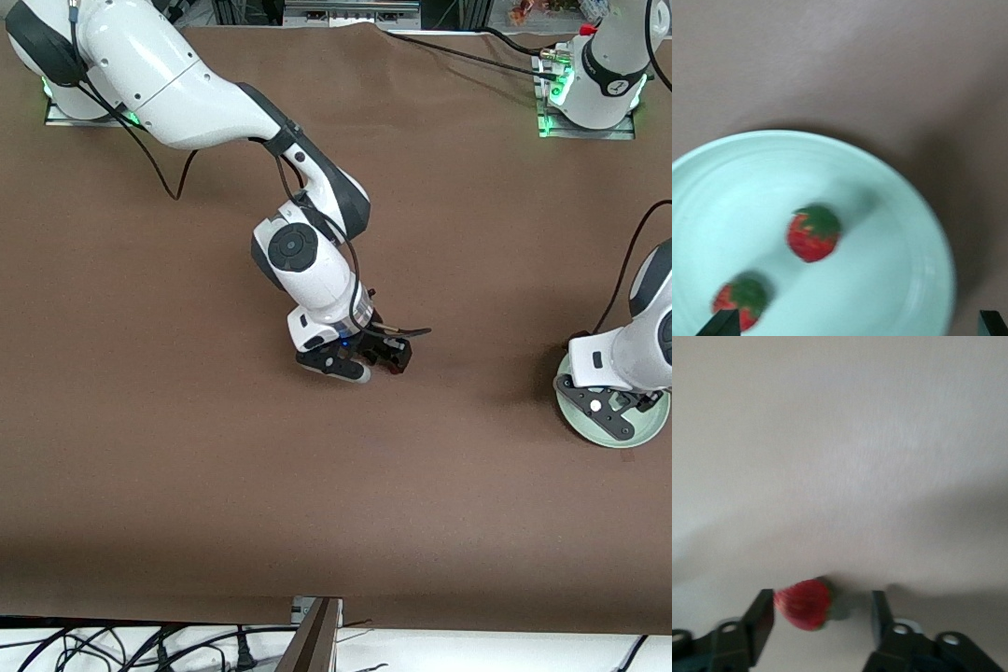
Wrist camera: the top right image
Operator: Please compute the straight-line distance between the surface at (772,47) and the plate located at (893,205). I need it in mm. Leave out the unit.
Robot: 114
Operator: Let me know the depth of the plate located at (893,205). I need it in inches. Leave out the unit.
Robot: 9.2
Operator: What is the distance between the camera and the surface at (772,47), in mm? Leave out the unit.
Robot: 231
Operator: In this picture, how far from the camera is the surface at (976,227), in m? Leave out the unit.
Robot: 0.247
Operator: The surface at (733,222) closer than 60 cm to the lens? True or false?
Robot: true
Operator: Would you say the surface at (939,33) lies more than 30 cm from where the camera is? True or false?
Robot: false
